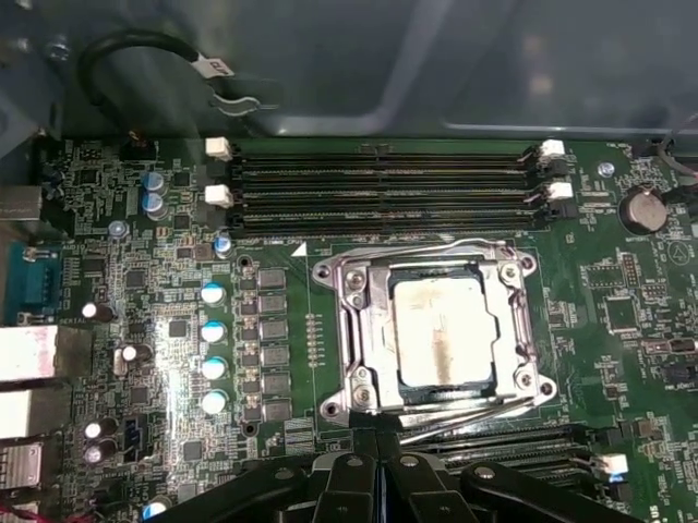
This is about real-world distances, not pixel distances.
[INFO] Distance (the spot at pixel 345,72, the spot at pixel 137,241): 4.2 in
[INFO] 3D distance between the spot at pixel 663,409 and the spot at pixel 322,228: 7.0 in
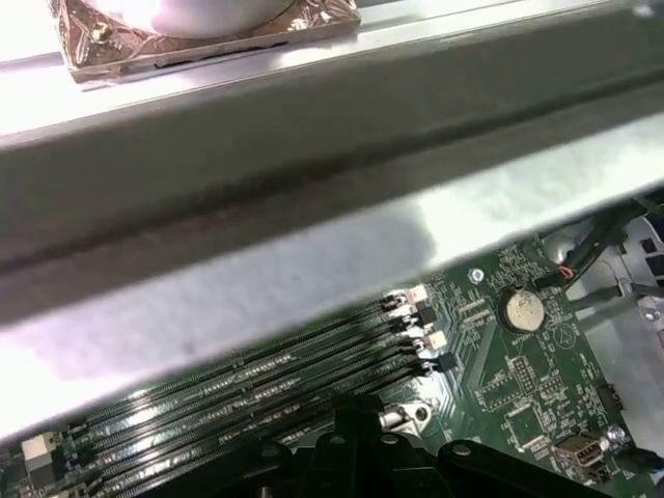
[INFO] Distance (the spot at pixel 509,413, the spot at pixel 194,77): 9.2 in
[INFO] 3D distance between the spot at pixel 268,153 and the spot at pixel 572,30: 1.3 in
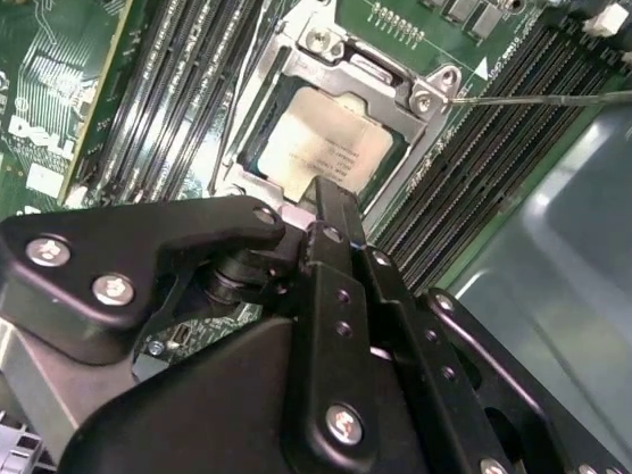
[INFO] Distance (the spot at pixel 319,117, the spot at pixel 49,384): 5.2 in
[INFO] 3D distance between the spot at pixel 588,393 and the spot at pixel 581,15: 4.9 in
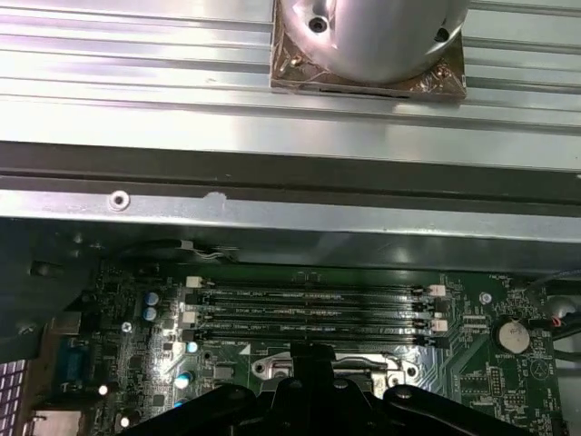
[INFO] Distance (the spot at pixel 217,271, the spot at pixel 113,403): 3.9 in
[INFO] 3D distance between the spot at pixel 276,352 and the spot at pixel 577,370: 8.3 in
